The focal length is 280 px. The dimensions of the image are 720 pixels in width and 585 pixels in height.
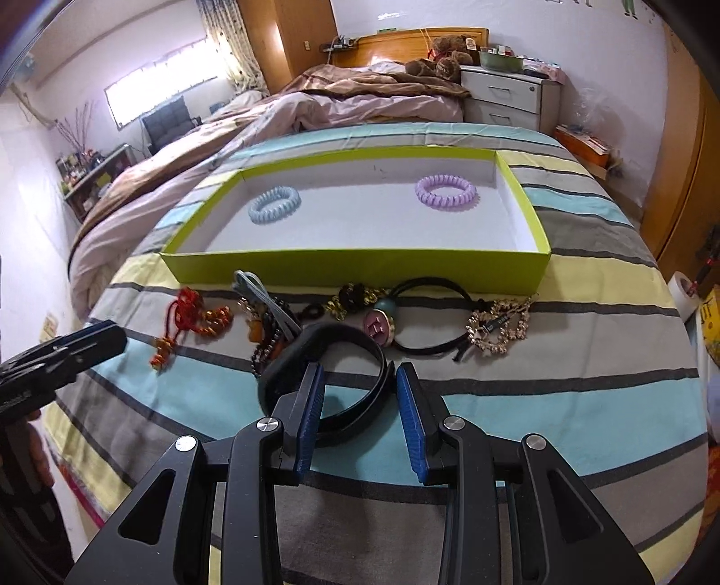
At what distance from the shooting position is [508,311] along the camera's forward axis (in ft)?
0.427

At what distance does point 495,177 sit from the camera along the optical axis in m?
0.220

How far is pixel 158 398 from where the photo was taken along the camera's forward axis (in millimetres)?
138

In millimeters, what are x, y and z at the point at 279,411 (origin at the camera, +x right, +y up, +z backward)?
(-26, -37, -85)

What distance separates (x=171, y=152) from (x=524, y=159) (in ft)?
5.406

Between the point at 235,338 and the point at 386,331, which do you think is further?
the point at 235,338

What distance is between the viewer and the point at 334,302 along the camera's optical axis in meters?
0.159

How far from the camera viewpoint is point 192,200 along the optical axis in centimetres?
33.1

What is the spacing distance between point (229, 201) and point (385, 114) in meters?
0.880

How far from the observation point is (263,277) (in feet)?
0.583

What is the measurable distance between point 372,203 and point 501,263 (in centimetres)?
13.2

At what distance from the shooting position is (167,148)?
4.369ft

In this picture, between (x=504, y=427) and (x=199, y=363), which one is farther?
(x=199, y=363)

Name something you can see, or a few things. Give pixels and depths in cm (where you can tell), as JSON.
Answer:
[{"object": "gold chain", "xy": [497, 329]}, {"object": "lime-green tray", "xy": [360, 266], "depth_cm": 15.2}, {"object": "blue coil hair tie", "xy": [275, 205]}, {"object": "red cord charm", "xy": [185, 315]}, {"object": "pink-faced pendant", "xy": [383, 326], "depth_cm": 13.7}, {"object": "black band", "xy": [329, 383]}]

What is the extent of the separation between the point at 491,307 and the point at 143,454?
0.749ft

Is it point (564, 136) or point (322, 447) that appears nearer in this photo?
point (322, 447)

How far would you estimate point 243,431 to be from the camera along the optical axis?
0.072 meters

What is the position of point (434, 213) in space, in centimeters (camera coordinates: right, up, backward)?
(6.1, 7.0, -20.5)
